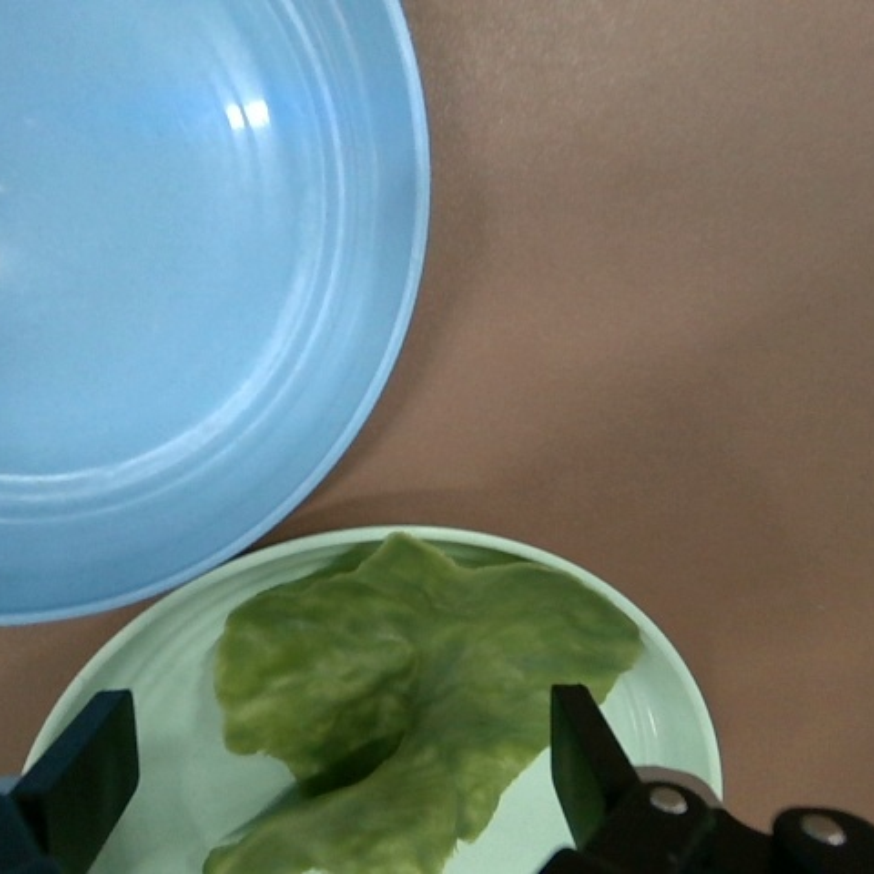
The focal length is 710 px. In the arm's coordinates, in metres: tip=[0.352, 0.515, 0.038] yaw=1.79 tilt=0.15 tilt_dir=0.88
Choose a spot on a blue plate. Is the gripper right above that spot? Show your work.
Blue plate: at (115, 232)
Going straight down, the gripper lands at: (341, 630)
Error right in the picture ≈ -0.051 m
Error up in the picture ≈ 0.107 m
Picture right, in the arm's axes = (cos(yaw), sin(yaw)) = (cos(1.79), sin(1.79)) = (-0.217, 0.976)
Picture up, in the arm's axes = (-sin(yaw), cos(yaw)) = (-0.976, -0.217)
Move = error right × picture right + error up × picture up = -0.051 × (-0.217, 0.976) + 0.107 × (-0.976, -0.217) = (-0.093, -0.073) m
Target = tip + move = (0.352, 0.515) + (-0.093, -0.073) = (0.259, 0.442) m
Distance to move = √((-0.093)² + (-0.073)²) = 0.118 m
Lined up (within 0.02 m)? 0.118 ≥ 0.02, so no
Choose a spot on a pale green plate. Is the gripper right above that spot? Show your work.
Pale green plate: at (199, 791)
Going straight down, the gripper lands at: (341, 630)
Error right in the picture ≈ -0.042 m
Error up in the picture ≈ -0.051 m
Picture right, in the arm's axes = (cos(yaw), sin(yaw)) = (cos(1.79), sin(1.79)) = (-0.217, 0.976)
Picture up, in the arm's axes = (-sin(yaw), cos(yaw)) = (-0.976, -0.217)
Move = error right × picture right + error up × picture up = -0.042 × (-0.217, 0.976) + (-0.051) × (-0.976, -0.217) = (0.059, -0.030) m
Target = tip + move = (0.352, 0.515) + (0.059, -0.030) = (0.411, 0.485) m
Distance to move = √(0.059² + (-0.030)²) = 0.066 m
Lined up (within 0.02 m)? 0.066 ≥ 0.02, so no
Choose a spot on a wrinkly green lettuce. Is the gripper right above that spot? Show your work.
Wrinkly green lettuce: at (397, 674)
Going straight down, the gripper lands at: (341, 630)
Error right in the picture ≈ 0.016 m
Error up in the picture ≈ -0.015 m
Picture right, in the arm's axes = (cos(yaw), sin(yaw)) = (cos(1.79), sin(1.79)) = (-0.217, 0.976)
Picture up, in the arm's axes = (-sin(yaw), cos(yaw)) = (-0.976, -0.217)
Move = error right × picture right + error up × picture up = 0.016 × (-0.217, 0.976) + (-0.015) × (-0.976, -0.217) = (0.011, 0.019) m
Target = tip + move = (0.352, 0.515) + (0.011, 0.019) = (0.363, 0.534) m
Distance to move = √(0.011² + 0.019²) = 0.022 m
Lined up (within 0.02 m)? 0.022 ≥ 0.02, so no
